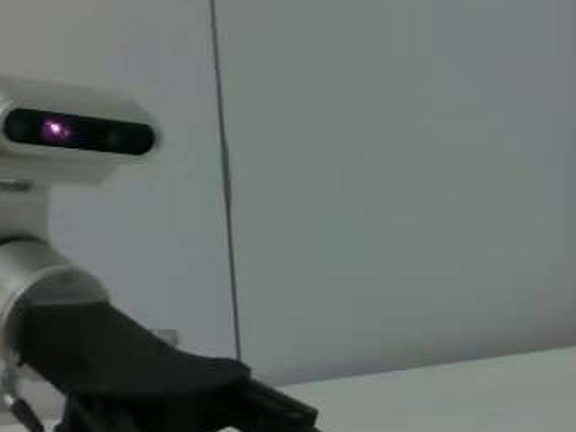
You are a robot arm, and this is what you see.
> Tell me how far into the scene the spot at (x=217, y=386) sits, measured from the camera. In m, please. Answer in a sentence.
The spot at (x=217, y=386) sits 0.452 m from the camera.
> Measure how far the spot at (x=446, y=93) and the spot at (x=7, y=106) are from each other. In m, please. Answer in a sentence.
The spot at (x=446, y=93) and the spot at (x=7, y=106) are 0.492 m apart.
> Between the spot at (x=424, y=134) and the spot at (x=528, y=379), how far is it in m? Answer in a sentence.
The distance from the spot at (x=528, y=379) to the spot at (x=424, y=134) is 0.230 m.
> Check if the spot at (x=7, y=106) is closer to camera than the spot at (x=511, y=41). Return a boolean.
true
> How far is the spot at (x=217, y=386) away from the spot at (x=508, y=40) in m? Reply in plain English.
Straight-line distance, the spot at (x=217, y=386) to the spot at (x=508, y=40): 0.562 m.
